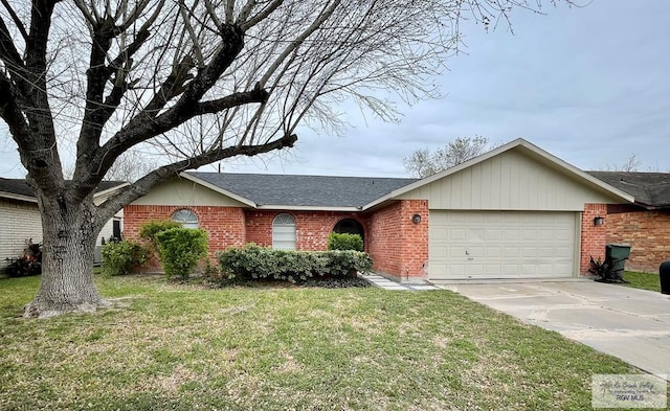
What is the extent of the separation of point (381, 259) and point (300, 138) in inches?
262

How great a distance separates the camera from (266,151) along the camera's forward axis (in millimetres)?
6871

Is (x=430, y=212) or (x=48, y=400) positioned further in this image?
(x=430, y=212)

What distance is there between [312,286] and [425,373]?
19.2 feet

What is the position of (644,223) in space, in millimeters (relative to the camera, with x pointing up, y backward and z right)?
(-653, -13219, 11353)

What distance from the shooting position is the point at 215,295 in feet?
26.1

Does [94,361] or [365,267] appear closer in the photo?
[94,361]

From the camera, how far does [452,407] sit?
3303 millimetres

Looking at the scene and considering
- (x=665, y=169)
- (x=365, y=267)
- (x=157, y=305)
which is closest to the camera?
(x=157, y=305)

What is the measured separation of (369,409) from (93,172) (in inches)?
221

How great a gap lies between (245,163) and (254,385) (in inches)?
238

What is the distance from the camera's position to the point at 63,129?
229 inches

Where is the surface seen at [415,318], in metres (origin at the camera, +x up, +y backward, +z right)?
(-1.93, -6.14, 1.37)

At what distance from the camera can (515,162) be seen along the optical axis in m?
10.8

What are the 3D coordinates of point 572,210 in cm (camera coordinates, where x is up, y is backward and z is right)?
(-16, -1105, 728)

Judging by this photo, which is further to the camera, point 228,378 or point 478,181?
point 478,181

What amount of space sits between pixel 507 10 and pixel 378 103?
3.13 m

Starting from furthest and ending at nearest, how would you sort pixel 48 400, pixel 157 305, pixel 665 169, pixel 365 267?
pixel 665 169 → pixel 365 267 → pixel 157 305 → pixel 48 400

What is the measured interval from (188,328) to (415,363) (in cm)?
334

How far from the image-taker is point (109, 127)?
22.4 ft

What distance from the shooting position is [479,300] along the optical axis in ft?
25.7

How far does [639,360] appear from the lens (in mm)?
4359

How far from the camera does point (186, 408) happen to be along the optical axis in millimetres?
3191
